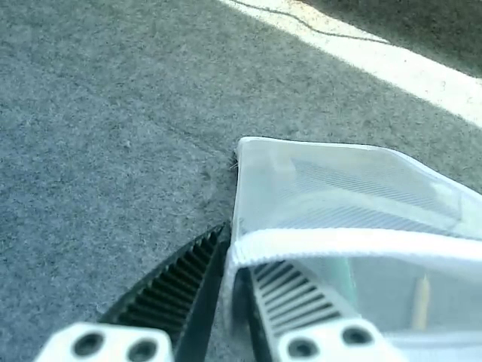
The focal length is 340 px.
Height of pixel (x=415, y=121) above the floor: 0.000 metres
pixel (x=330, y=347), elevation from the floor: 0.195 metres
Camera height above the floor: 0.272 metres
